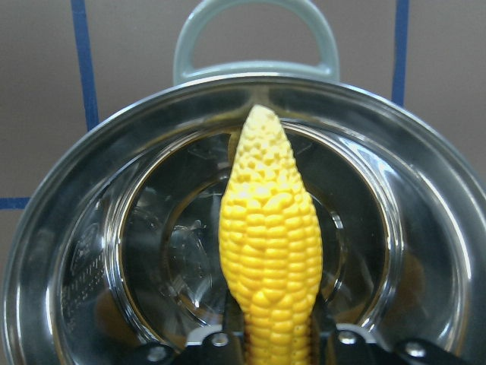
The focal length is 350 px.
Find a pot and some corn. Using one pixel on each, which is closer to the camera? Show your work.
Pot: at (114, 270), depth ≈ 22.4 cm
Corn: at (270, 246), depth ≈ 12.5 cm
Comparison: 12.5 < 22.4
Closer to the camera: corn
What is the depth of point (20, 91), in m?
0.266
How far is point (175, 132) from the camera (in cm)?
15.3
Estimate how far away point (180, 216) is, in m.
0.244
